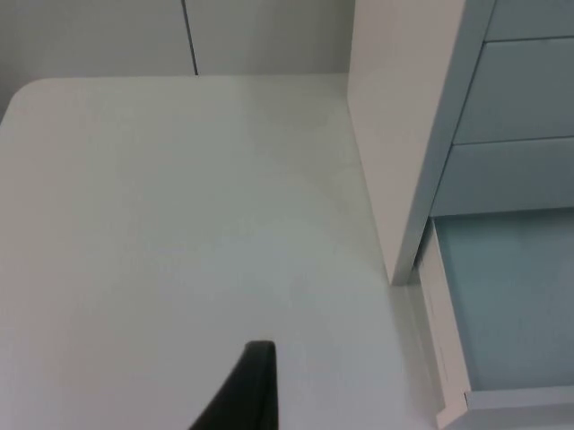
dist the drawer cabinet at (394, 152) to the surface at (88, 33)? Answer in centimetres. -> 39.6 cm
dist the surface at (308, 60) to the surface at (474, 107)? Answer in centimetres. -> 37.0 cm
dist the surface at (238, 54) to the surface at (139, 124)? Answer in centimetres. -> 14.3 cm
dist the surface at (285, 335) to the surface at (73, 257)? Answer in centimetres. -> 21.2 cm
